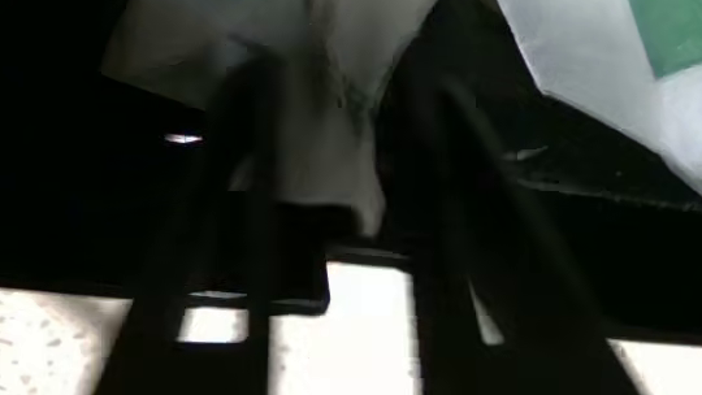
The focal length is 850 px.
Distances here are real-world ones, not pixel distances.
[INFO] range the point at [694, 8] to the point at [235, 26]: 0.076 m.
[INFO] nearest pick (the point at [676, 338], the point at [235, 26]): The point at [235, 26].
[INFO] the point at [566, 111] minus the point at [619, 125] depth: 0.034 m.
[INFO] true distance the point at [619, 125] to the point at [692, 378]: 0.145 m.
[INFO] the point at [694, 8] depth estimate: 0.141 m.
